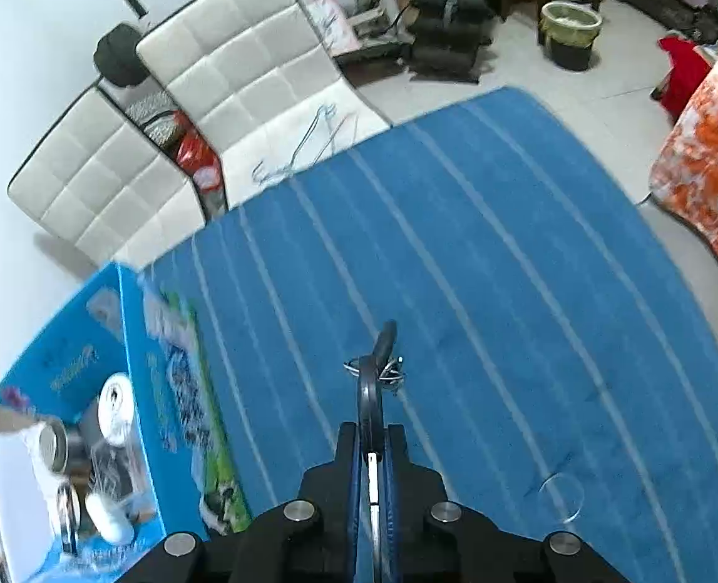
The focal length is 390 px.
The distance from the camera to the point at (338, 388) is 291 mm.
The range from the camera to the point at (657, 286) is 242 mm.
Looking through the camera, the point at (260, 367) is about 319 mm away.
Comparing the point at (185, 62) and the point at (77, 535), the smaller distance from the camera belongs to the point at (77, 535).
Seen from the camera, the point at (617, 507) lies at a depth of 192 mm.
